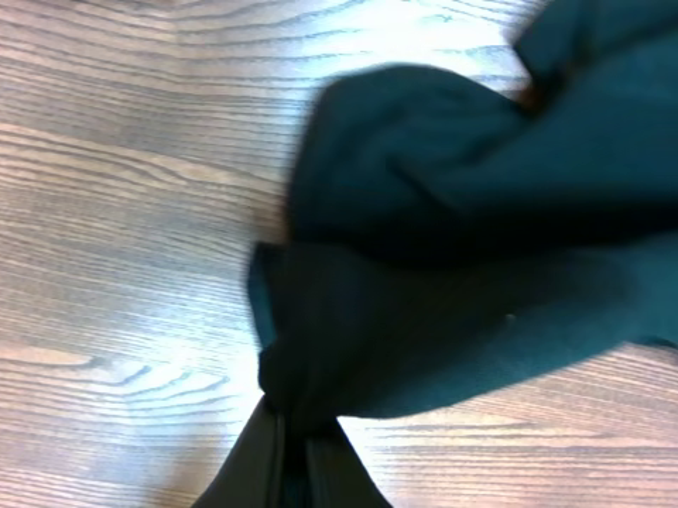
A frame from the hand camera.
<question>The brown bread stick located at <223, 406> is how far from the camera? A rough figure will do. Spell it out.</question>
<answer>not in the image</answer>
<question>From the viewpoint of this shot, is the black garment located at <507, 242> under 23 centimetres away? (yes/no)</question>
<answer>no</answer>
